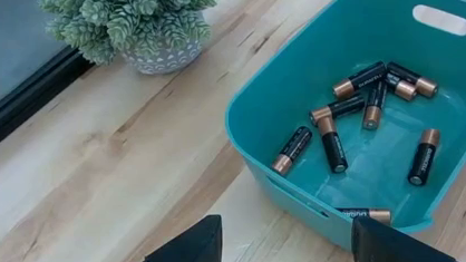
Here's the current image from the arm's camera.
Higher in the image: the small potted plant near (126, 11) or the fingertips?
the small potted plant near (126, 11)
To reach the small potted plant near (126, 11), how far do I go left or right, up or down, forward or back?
left by 11.3 centimetres, up by 7.9 centimetres, forward by 21.4 centimetres
